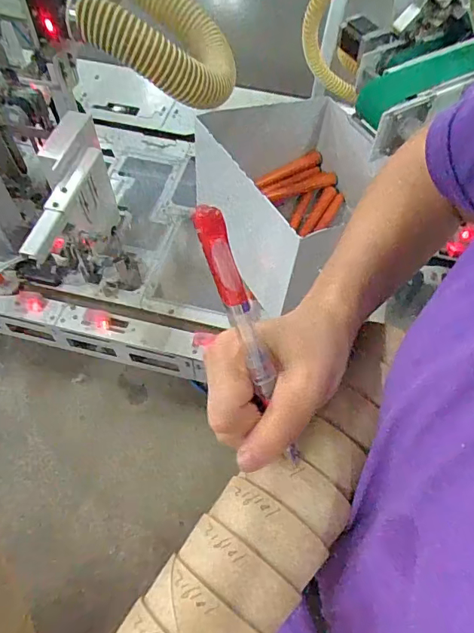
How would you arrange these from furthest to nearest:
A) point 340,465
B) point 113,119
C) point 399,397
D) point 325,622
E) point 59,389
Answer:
point 113,119, point 59,389, point 325,622, point 340,465, point 399,397

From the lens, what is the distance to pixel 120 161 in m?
1.460

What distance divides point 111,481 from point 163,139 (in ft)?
3.396

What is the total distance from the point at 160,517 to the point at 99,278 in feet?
2.043

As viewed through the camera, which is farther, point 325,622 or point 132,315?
point 132,315

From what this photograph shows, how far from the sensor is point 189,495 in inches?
47.37

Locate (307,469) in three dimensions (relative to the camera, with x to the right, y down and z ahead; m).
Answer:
(0.040, 0.087, 0.265)

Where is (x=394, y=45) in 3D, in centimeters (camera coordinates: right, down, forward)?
(26.5, -45.5, 78.9)

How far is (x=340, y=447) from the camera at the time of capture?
0.267 metres

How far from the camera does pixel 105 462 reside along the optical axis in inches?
49.96

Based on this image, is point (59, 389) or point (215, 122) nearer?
point (215, 122)

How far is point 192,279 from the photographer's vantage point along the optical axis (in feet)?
4.266

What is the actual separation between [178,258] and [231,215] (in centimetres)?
20.1

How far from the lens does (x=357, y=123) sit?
0.756 meters

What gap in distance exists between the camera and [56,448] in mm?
1288

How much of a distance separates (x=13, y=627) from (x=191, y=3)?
1295 millimetres

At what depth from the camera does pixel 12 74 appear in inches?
47.70

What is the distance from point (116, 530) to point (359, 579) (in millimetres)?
1076

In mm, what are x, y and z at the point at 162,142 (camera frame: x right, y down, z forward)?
(-234, -546, 1487)

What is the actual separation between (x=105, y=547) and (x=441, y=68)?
4.086ft

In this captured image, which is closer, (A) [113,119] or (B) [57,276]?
(B) [57,276]

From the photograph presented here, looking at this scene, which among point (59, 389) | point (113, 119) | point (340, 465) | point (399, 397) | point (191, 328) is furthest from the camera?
point (113, 119)

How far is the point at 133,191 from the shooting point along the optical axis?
1348 mm
